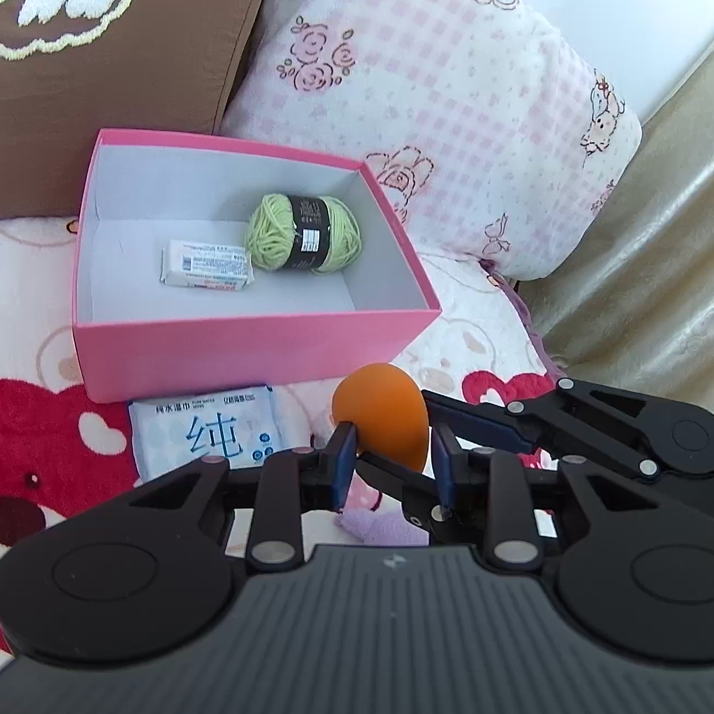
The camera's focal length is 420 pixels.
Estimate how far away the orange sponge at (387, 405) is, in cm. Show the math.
Actual size ≈ 3.4 cm
Edge pixels: (370, 452), (401, 369)
Size in pixels = √((401 − 370)² + (452 − 369)²) = 89 px
Depth = focal length × actual size / size in pixels = 420 × 3.4 / 89 = 16.0 cm
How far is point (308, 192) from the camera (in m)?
0.445
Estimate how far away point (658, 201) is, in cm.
70.4
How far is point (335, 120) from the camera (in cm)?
39.6
